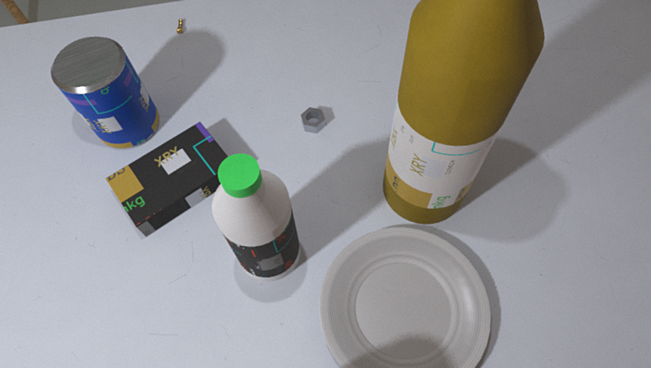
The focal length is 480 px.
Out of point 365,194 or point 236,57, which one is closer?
point 365,194

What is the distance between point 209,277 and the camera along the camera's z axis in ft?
1.590

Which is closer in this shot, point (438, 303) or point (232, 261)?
point (438, 303)

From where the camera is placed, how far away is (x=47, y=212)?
0.523m

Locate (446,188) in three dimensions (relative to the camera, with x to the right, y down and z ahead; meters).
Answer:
(0.109, 0.004, 0.432)

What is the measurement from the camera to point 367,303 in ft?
1.522

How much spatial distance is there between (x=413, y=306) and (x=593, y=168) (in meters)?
0.261

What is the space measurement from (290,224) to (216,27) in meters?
0.360

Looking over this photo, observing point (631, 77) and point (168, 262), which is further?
point (631, 77)

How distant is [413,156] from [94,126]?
1.136 feet

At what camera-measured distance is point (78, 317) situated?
470 millimetres

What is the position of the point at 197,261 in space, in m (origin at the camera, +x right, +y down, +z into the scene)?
(-0.132, 0.079, 0.493)

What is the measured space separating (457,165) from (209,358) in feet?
0.939

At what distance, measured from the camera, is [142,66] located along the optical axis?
2.023ft

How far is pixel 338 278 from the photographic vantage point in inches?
18.42

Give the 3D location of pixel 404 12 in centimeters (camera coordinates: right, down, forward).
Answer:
(10.7, -23.2, 64.8)

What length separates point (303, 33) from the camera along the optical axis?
0.635 m

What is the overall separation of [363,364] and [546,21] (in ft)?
1.639

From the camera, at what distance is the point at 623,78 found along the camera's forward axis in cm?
58.6

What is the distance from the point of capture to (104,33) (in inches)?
25.40

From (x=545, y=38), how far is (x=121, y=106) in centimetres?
52.3
